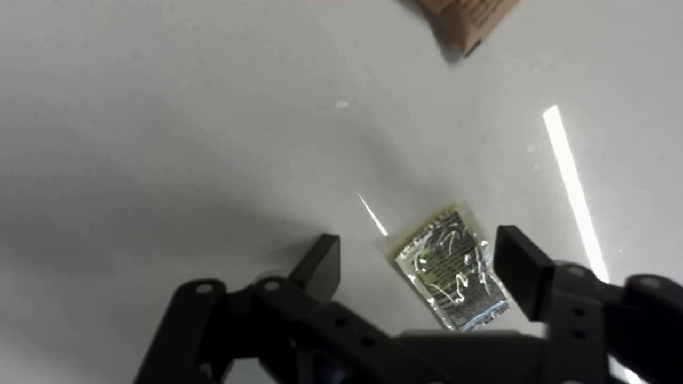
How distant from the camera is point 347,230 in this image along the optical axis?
0.16 m

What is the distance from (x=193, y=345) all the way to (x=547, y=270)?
108 millimetres

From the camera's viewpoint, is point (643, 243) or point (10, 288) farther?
point (643, 243)

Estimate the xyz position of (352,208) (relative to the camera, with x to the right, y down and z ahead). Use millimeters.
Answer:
(4, 6, 151)

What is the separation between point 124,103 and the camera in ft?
0.38

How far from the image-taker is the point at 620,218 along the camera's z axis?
19.7 cm

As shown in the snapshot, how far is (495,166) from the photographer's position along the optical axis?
0.528 ft

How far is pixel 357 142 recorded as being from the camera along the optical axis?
0.14 metres

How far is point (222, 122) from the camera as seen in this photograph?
12.4 centimetres

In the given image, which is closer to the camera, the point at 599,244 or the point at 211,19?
the point at 211,19

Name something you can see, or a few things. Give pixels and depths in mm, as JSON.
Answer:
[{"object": "sachet", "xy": [453, 266], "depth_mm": 179}]

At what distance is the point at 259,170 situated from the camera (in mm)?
135

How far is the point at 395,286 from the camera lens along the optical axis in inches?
6.93

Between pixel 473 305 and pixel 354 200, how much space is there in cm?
9.2

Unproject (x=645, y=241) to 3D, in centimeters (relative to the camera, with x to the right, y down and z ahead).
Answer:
(16.2, 2.6, 21.1)

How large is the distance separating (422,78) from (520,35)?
3.8 cm

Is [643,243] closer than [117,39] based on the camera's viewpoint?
No

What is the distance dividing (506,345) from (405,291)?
8.9cm
